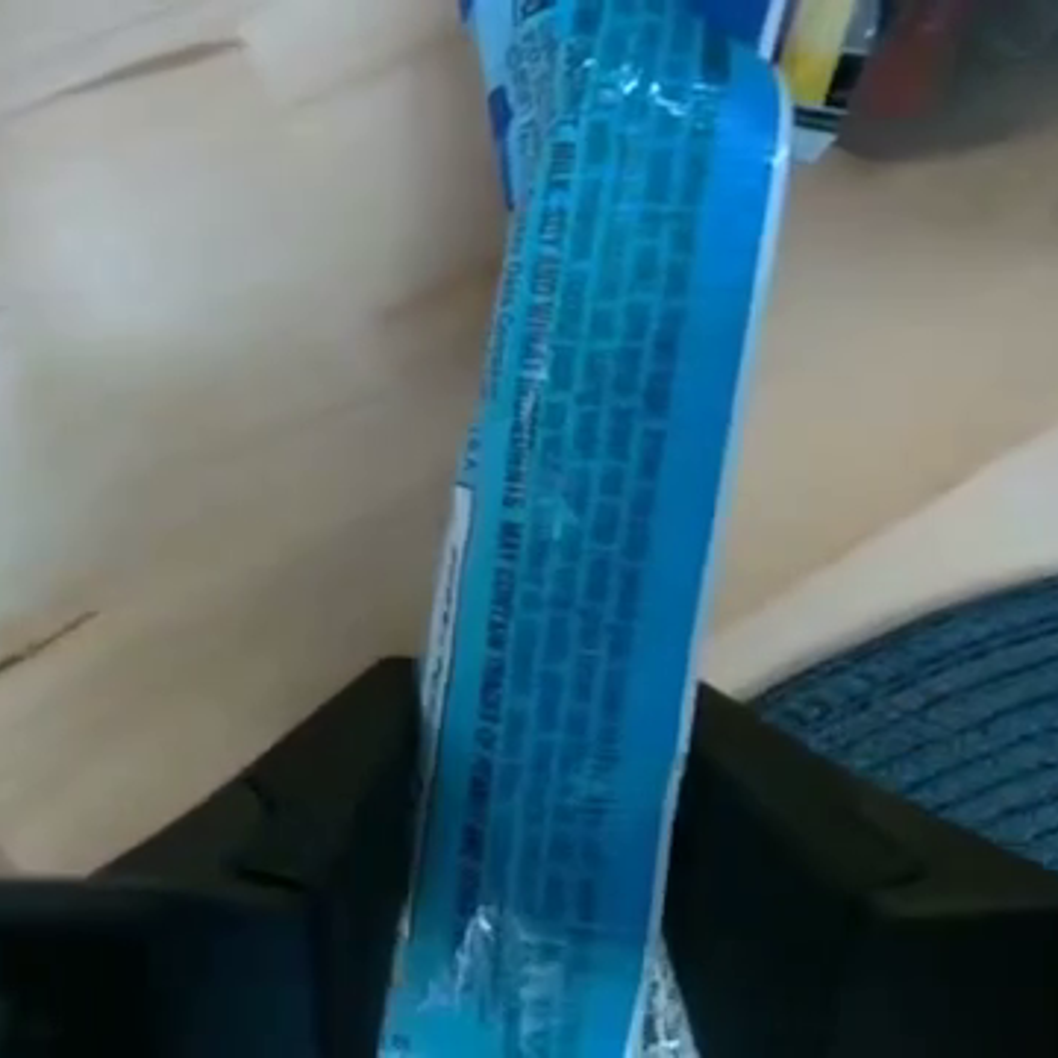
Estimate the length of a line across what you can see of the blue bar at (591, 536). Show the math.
Physical size ≈ 2.2 cm
Edge pixels: (451, 517), (713, 554)
Apparent size = √((713 − 451)² + (554 − 517)²) = 265 px
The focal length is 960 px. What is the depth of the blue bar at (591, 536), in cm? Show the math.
Depth = focal length × physical size / apparent size = 960 × 2.2 / 265 = 8.0 cm
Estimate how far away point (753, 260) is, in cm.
7.7
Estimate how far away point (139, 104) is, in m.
0.095
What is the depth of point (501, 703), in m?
0.081
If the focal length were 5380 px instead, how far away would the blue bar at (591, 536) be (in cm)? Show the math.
Depth = focal length × physical size / apparent size = 5380 × 2.2 / 265 = 44.7 cm
